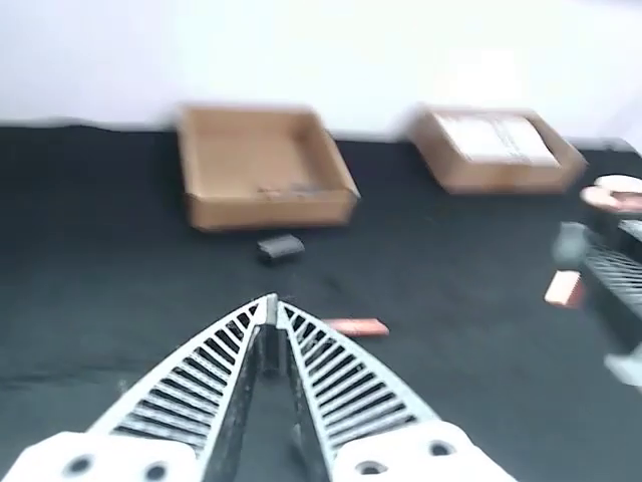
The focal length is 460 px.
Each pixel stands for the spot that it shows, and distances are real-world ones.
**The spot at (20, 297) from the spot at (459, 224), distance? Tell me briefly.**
17.3 in

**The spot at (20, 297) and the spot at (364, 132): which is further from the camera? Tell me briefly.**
The spot at (364, 132), I'd say.

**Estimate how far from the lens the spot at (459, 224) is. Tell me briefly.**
About 21.0 in.

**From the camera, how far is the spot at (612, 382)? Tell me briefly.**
Maybe 16.8 in.

